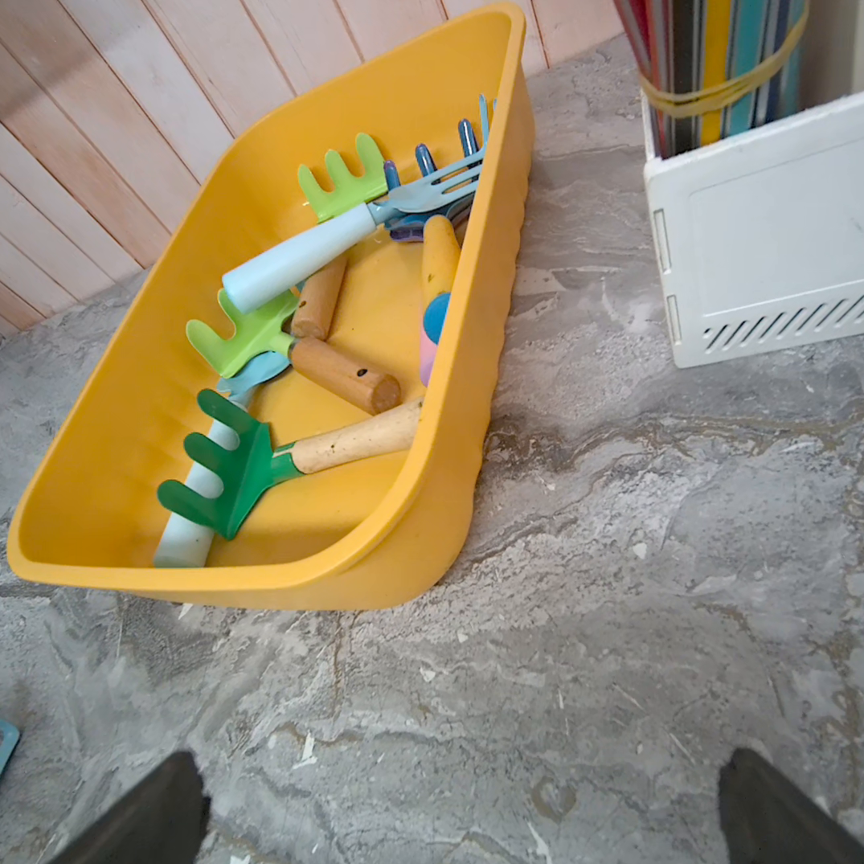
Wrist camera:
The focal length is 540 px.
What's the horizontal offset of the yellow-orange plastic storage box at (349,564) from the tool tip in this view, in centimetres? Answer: 3.9 cm to the left
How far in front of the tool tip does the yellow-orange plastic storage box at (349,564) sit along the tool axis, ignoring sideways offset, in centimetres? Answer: about 8.0 cm
